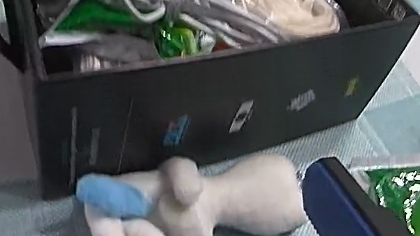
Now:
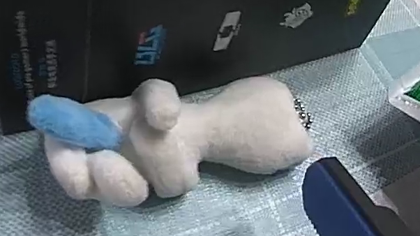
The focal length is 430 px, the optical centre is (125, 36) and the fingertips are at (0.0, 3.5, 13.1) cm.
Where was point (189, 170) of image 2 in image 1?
[206, 234]
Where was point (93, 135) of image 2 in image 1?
[128, 207]
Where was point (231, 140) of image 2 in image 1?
[241, 209]
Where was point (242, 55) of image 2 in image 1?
[252, 130]
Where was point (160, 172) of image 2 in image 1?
out of view
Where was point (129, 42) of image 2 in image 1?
[160, 128]
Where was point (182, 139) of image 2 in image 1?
[201, 209]
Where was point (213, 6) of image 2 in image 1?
[231, 97]
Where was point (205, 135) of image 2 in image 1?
[220, 204]
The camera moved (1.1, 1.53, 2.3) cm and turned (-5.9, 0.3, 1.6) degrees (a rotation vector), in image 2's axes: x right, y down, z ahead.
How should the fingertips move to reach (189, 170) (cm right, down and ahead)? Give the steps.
In image 1: (206, 234)
Lens distortion: too large to triangulate
Depth ~ 12.7 cm
Right of the camera ~ 2.0 cm
Down from the camera ~ 4.1 cm
From the fingertips = (right, down, depth) - fingertips = (2.0, 4.1, 12.7) - (0.0, 3.5, 13.1) = (2.0, 0.6, -0.4) cm
Between the fingers? yes
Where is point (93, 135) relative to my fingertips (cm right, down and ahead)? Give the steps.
In image 1: (128, 207)
Lens distortion: significant, but it mostly cancels in the depth
Without the rotation = (128, 207) rotated by (5.9, -0.3, -1.6) degrees = (130, 157)
Disparity in x = 130 - 93 = 37 px
Pixels from centre = 130 - 125 = 5 px
Depth = (focal length * move right - pixels from centre * move ahead) / disparity = (430 * 1.1 - 5 * 2.3) / 37 = (473 - 11.5) / 37 = 461.5 / 37 = 12.5 cm
Right of the camera = (x - centre x) * depth / focal length = (93 - 125) * 12.5 / 430 = -0.9 cm
Down from the camera = (y - centre y) * depth / focal length = (135 - 36) * 12.5 / 430 = 2.9 cm
From the fingertips = (right, down, depth) - fingertips = (-0.9, 2.9, 12.5) - (0.0, 3.5, 13.1) = (-0.9, -0.6, -0.6) cm
Between the fingers? yes
